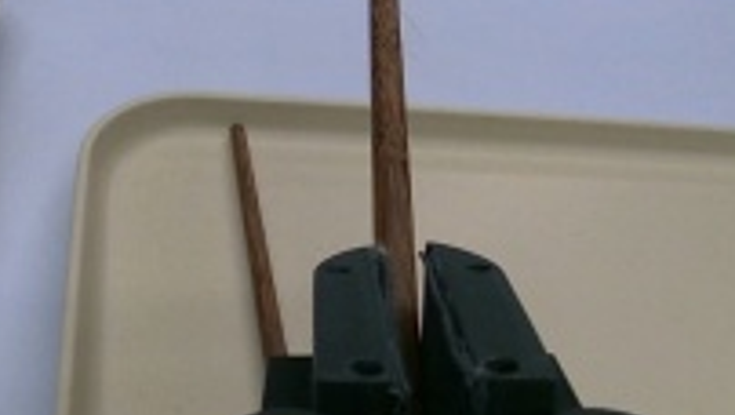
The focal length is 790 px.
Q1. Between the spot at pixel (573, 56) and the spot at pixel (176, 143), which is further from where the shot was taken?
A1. The spot at pixel (573, 56)

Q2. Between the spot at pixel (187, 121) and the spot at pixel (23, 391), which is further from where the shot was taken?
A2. The spot at pixel (187, 121)

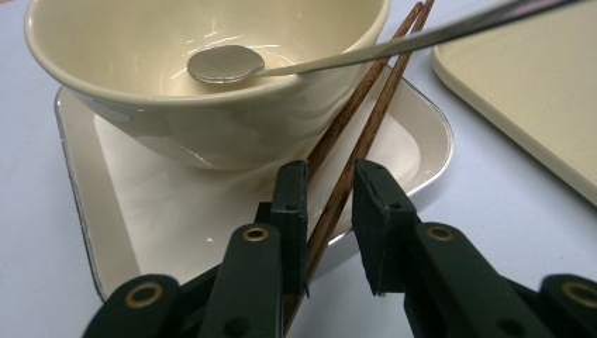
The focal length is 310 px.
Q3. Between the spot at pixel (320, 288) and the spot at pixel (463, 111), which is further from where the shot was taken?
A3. The spot at pixel (463, 111)

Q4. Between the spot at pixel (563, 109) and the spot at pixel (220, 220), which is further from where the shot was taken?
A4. The spot at pixel (563, 109)

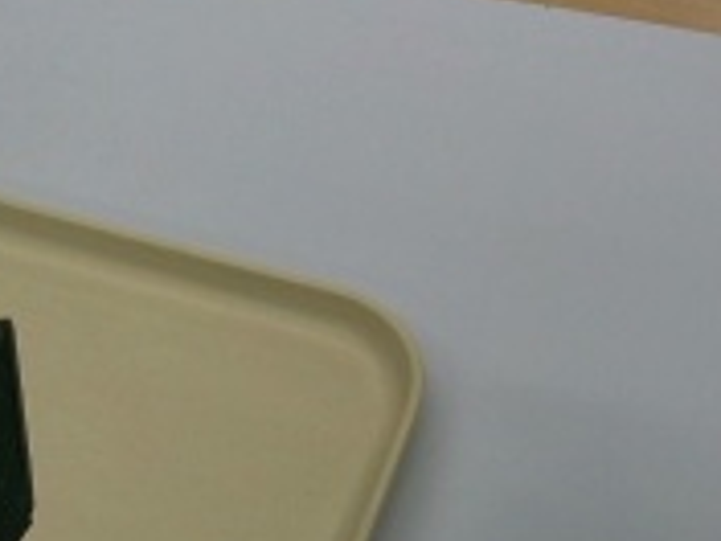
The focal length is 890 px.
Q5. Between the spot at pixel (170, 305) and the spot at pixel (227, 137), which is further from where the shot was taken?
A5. The spot at pixel (227, 137)

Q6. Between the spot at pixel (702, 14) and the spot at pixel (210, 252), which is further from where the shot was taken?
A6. The spot at pixel (702, 14)

